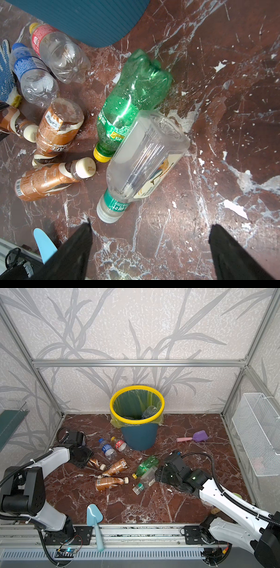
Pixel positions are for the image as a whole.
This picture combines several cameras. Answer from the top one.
Question: In the left-right direction, how far is the green bottle at (136, 89) from the fingers, in cm?
Answer: left: 1.1 centimetres

Question: How far in front of the tool tip does the green bottle at (136, 89) sit along the tool axis, ignoring sideways offset?
[A] 12.0 centimetres [B] 21.8 centimetres [C] 39.8 centimetres [D] 72.7 centimetres
Answer: A

Question: camera image wise should i go up or down to be aiming at the green bottle at (136, 89)
[A] down [B] up
Answer: B

